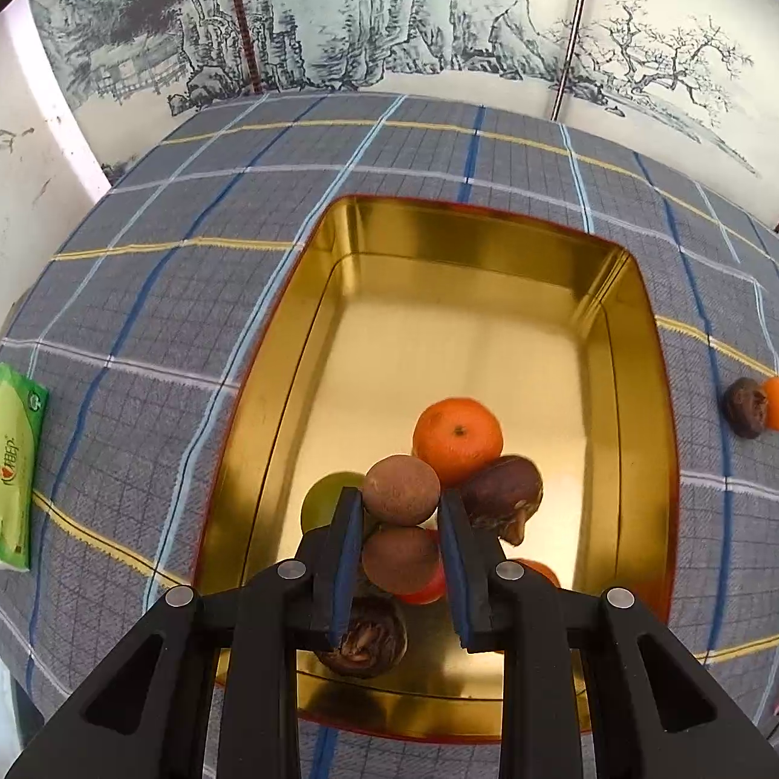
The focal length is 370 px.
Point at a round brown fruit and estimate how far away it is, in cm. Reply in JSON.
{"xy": [401, 490], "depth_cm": 11.2}
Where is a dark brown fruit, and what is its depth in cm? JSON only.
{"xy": [363, 640], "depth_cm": 11.8}
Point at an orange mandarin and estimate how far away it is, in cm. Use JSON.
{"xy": [456, 438], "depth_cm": 14.5}
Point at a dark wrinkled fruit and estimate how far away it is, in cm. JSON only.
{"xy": [502, 495], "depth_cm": 12.6}
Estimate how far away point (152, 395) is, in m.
0.186
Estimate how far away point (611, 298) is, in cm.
19.4
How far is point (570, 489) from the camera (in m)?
0.166
